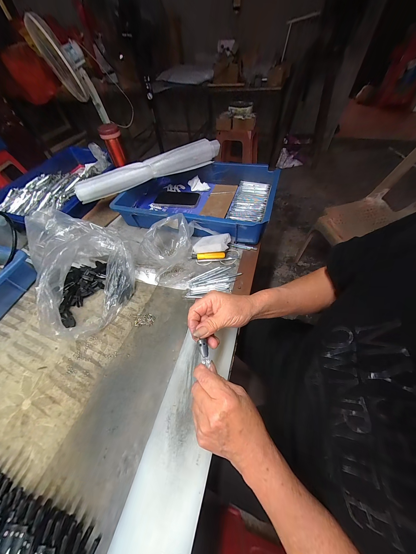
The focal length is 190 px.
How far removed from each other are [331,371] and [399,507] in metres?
0.103

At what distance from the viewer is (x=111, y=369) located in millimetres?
343

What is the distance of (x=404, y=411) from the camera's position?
154 mm

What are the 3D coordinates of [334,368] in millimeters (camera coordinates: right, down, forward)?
(148, 107, 220)

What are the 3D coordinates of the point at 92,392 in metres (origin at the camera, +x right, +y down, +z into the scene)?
(-0.200, 0.200, 0.325)

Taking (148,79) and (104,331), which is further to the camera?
(148,79)

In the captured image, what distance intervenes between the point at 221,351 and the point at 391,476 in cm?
23.4

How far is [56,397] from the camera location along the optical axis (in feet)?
1.062

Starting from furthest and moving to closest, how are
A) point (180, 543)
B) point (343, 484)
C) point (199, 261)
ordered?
point (199, 261), point (180, 543), point (343, 484)

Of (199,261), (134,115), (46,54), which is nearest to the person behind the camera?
(199,261)

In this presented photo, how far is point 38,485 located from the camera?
0.262m

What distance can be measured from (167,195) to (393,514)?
725mm

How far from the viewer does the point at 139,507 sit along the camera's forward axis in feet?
0.787

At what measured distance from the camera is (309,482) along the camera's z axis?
0.724 feet

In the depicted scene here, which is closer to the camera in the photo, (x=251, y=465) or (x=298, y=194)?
(x=251, y=465)

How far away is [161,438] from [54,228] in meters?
0.436

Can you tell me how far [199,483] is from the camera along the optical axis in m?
0.247

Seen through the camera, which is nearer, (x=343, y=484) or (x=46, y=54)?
(x=343, y=484)

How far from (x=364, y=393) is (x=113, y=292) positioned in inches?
16.85

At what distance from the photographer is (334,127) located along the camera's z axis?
144.0 centimetres

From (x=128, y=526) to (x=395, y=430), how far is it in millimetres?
319

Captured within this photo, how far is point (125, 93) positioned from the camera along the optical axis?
1390 mm

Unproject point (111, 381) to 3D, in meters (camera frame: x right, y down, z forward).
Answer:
(-0.170, 0.184, 0.331)
